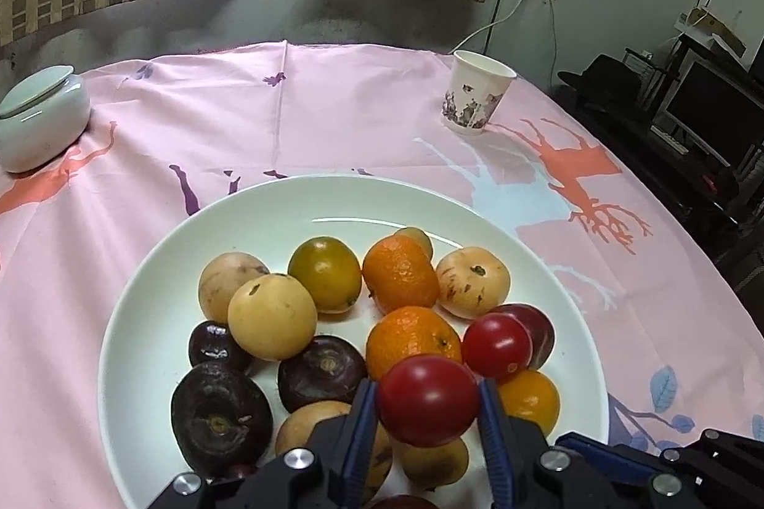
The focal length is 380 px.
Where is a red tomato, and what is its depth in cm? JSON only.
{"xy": [427, 394], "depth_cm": 10.8}
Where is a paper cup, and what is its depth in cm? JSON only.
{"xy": [479, 80], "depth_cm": 34.5}
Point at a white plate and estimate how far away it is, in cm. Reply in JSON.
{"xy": [264, 222], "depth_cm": 21.7}
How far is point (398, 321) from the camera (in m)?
0.165
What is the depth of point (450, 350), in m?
0.166
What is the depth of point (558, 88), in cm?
119.6
